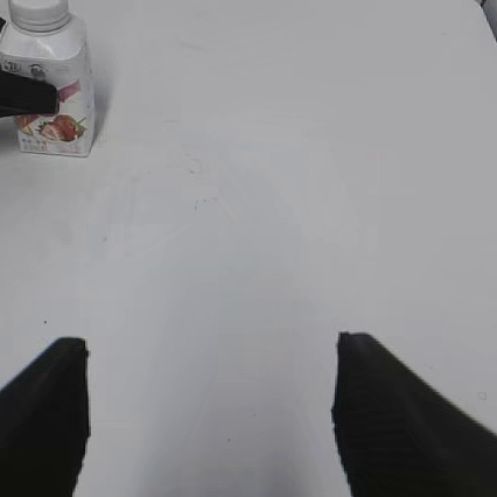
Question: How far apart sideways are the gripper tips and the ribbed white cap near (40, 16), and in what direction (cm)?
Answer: 11.0cm to the left

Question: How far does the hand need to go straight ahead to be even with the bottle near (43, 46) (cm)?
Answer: 32.3cm

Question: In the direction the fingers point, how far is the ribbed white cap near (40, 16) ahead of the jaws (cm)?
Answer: 32.1cm

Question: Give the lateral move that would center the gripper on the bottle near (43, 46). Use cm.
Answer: 11.1cm to the left

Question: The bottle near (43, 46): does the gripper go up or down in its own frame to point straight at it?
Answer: up

